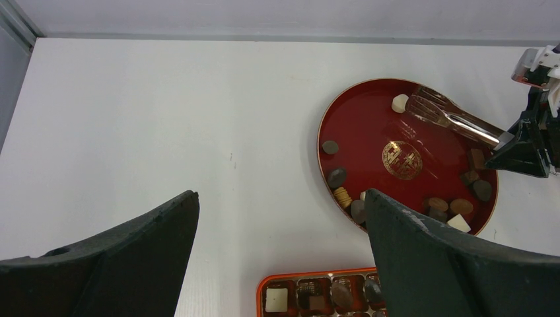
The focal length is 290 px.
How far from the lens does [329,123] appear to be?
1.577 ft

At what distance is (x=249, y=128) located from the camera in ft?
1.537

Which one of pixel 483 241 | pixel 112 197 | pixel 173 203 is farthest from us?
pixel 112 197

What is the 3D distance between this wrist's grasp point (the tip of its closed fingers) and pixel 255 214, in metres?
0.275

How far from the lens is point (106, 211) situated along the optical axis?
1.289ft

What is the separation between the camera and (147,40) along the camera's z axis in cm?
51.6

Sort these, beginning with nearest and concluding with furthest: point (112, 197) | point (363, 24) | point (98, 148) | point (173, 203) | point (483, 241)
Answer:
point (483, 241), point (173, 203), point (112, 197), point (98, 148), point (363, 24)

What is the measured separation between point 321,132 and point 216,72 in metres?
0.216

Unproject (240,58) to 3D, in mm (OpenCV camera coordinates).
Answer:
(-80, -185, 523)

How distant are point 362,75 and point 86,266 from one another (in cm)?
54.6

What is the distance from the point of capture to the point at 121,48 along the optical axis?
19.83 inches

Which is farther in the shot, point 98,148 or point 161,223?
point 98,148

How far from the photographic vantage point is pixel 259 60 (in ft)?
1.726

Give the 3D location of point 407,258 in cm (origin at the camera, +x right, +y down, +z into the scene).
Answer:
(4.2, 3.4, 9.7)

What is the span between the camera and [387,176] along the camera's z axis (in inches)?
18.06

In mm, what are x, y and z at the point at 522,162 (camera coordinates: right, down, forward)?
(333, 5, 395)

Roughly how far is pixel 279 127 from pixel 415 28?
381 mm

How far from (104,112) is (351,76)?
1.408 feet

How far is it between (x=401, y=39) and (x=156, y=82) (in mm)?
497

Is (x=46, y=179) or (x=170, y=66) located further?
(x=170, y=66)

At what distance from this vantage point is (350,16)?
0.554 metres

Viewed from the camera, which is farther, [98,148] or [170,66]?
[170,66]

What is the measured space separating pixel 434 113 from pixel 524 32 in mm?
398

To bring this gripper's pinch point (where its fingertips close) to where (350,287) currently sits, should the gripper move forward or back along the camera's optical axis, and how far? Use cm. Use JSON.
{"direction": "forward", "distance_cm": 20.9}

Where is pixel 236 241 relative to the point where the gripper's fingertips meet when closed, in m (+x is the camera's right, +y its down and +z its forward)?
(-0.065, 0.095, 0.247)

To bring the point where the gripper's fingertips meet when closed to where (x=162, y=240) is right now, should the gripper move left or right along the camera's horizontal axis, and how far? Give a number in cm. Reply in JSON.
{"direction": "left", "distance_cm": 4.2}

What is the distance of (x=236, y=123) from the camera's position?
469mm
